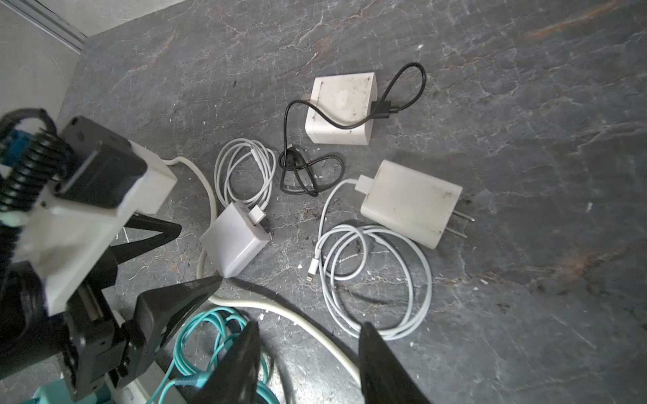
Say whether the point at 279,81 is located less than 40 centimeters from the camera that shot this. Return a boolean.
true

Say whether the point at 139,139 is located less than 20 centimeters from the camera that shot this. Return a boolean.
false

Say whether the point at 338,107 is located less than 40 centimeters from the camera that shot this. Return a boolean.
true

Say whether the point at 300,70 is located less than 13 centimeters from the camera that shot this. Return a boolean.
false

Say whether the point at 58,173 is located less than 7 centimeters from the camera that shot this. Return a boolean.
false

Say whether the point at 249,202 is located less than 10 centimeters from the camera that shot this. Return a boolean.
false

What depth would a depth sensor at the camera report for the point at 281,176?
24.3 centimeters.

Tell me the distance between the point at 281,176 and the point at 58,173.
That's roughly 16.4 centimeters.

